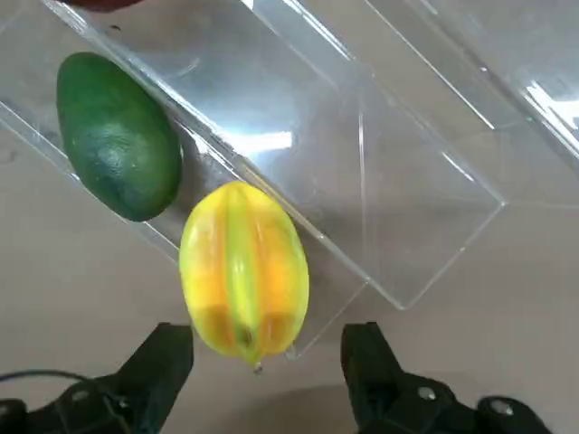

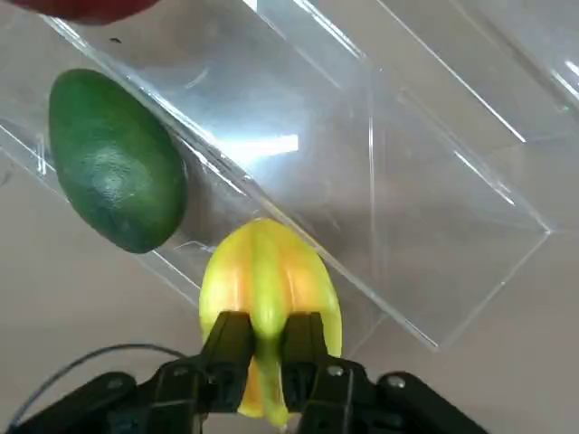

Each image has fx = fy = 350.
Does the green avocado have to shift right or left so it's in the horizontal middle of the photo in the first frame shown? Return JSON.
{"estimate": "right"}
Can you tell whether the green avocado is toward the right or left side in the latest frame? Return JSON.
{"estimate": "left"}
